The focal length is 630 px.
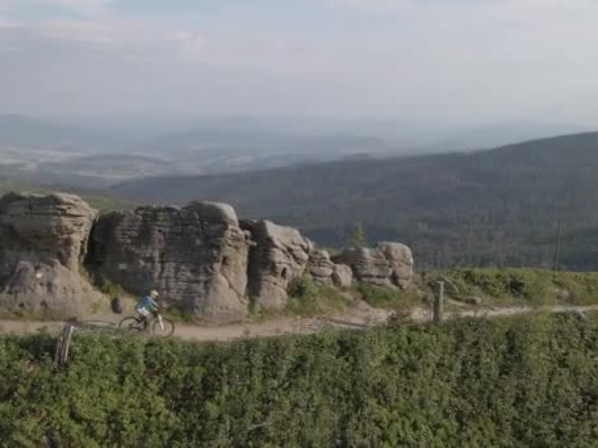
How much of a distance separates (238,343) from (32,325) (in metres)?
7.06

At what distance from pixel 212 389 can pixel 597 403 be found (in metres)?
13.9

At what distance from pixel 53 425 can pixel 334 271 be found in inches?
546

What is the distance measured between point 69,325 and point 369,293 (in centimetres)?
1323

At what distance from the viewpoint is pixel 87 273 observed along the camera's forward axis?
2448 cm

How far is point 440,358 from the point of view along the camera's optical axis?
22615 millimetres

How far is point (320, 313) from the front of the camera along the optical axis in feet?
85.0

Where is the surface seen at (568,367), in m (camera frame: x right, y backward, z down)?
(10.34, -23.77, 5.51)

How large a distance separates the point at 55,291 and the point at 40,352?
405 cm

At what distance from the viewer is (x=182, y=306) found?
2400 cm

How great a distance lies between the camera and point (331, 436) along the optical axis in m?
19.2

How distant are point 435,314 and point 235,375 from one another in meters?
8.82

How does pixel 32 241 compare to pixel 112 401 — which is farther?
pixel 32 241

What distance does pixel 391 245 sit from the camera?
29.8 m

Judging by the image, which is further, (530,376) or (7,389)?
(530,376)

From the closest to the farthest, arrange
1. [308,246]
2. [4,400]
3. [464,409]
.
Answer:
[4,400] < [464,409] < [308,246]

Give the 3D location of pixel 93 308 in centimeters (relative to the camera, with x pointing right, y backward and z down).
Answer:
(-739, -2331, 304)

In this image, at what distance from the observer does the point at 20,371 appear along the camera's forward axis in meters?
18.5

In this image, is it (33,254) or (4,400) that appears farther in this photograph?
(33,254)

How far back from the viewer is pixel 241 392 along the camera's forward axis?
1951 centimetres

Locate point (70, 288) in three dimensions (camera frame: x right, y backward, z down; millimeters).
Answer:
(-8212, -23258, 2320)

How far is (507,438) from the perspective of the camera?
2078 cm

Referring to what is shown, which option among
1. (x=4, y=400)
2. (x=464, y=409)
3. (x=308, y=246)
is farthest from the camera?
(x=308, y=246)
